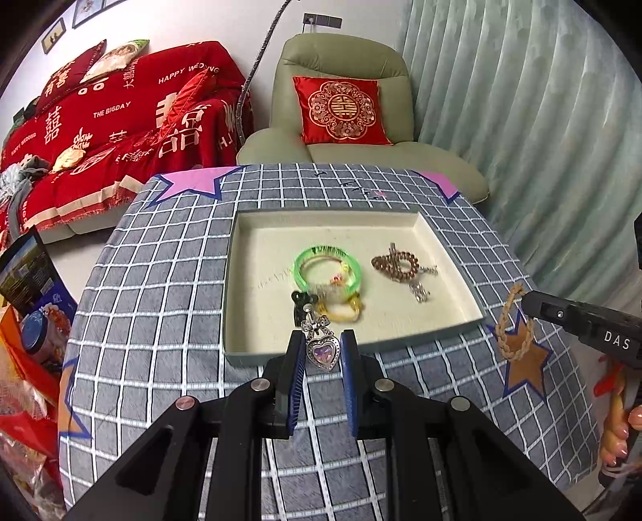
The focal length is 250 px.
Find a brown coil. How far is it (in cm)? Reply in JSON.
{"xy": [395, 265], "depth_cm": 31.6}
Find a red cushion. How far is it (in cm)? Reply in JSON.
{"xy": [341, 108], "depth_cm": 90.7}
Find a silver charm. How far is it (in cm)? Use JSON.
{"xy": [419, 291], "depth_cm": 30.2}
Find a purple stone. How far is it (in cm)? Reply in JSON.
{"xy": [321, 354], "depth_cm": 12.5}
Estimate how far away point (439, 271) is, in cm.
33.6
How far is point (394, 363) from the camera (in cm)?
23.8
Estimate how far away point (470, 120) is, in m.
0.844
